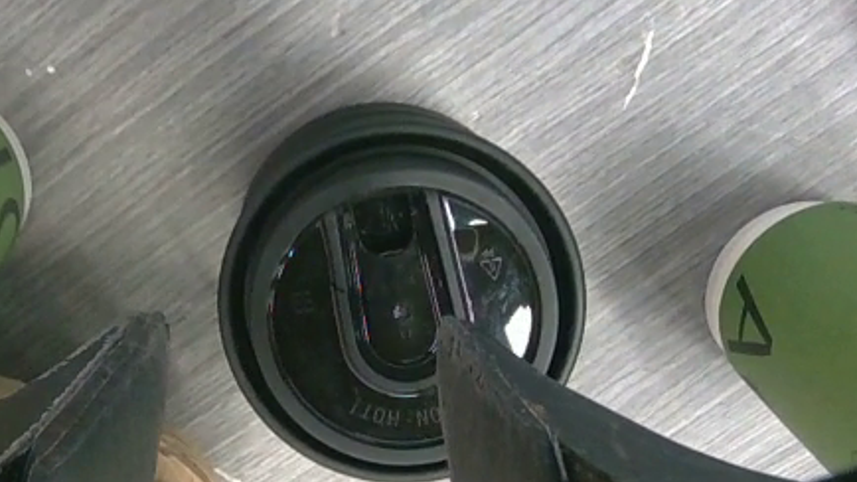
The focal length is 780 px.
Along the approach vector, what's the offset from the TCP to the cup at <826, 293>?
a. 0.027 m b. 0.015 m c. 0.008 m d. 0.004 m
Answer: a
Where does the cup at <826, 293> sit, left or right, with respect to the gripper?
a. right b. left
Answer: a
